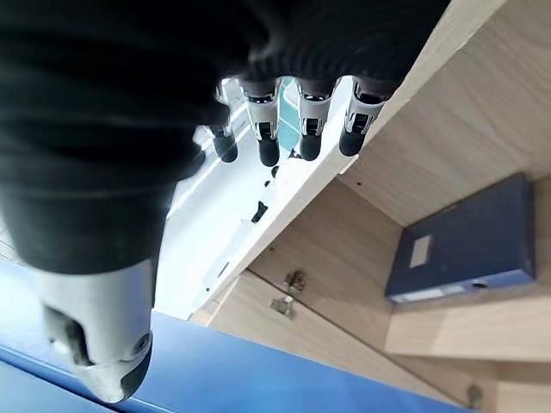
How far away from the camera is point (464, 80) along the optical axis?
0.44m

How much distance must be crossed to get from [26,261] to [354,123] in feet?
0.49

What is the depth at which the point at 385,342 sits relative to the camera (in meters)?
0.61

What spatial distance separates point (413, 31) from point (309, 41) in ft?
0.09

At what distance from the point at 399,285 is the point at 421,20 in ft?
2.08

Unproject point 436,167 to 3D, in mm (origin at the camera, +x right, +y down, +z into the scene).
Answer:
(375, -109, 578)

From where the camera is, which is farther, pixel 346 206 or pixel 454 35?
pixel 346 206

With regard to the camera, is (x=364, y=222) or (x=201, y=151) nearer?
(x=201, y=151)

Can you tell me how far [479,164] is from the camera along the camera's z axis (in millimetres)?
533

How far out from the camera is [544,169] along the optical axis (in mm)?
481

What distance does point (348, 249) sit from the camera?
2.192 ft

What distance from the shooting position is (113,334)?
0.07 meters

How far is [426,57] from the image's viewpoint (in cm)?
16.2

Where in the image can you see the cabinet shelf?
(461, 241)

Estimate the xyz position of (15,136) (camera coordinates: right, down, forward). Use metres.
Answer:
(-0.041, -0.014, 0.045)

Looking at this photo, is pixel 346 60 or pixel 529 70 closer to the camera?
pixel 346 60

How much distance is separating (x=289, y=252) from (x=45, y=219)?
0.57 metres

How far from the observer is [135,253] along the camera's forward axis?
0.217ft
